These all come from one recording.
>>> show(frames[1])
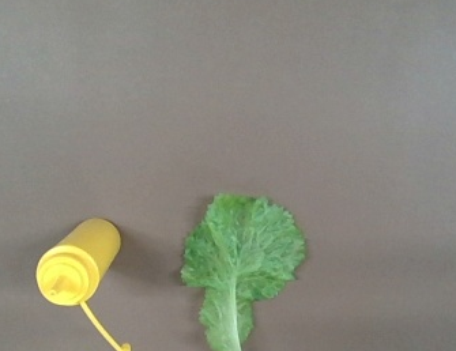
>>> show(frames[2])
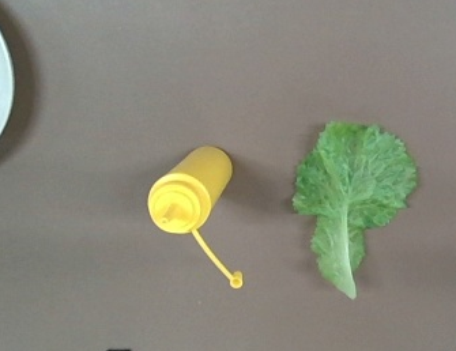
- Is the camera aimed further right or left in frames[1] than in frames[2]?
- right
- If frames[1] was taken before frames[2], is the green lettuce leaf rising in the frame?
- yes
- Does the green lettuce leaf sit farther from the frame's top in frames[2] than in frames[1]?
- no
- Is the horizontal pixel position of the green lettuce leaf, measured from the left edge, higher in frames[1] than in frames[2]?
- no
